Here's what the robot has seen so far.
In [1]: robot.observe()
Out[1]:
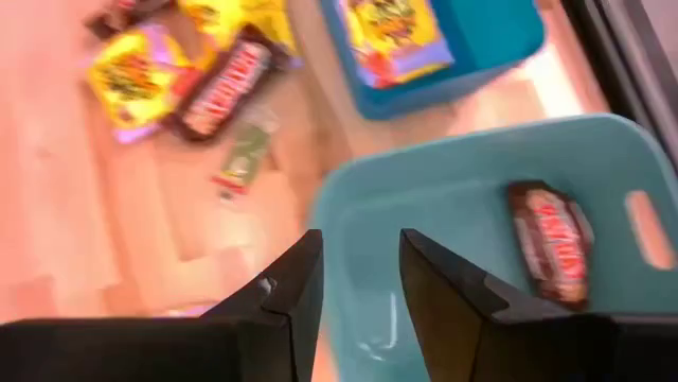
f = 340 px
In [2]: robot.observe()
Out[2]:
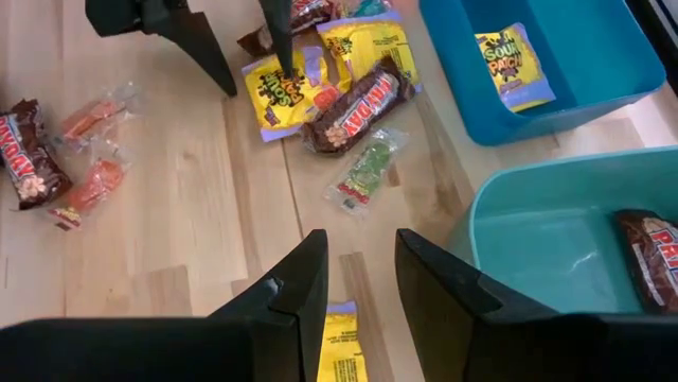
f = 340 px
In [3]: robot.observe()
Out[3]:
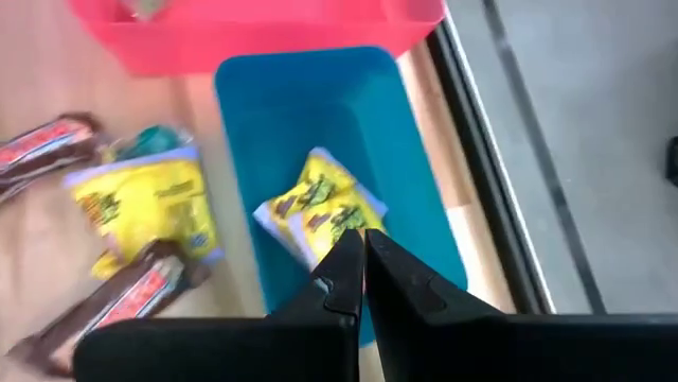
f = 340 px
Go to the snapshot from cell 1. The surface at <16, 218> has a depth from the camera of 24 centimetres.
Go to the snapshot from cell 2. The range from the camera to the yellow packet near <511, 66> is 30 centimetres.
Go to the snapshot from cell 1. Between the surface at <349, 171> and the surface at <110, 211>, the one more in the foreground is the surface at <349, 171>.
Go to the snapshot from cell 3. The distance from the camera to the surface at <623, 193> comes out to 157 centimetres.
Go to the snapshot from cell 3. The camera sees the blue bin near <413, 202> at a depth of 26 centimetres.
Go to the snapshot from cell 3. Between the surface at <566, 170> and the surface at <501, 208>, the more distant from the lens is the surface at <566, 170>.
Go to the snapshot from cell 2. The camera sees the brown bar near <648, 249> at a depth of 25 centimetres.
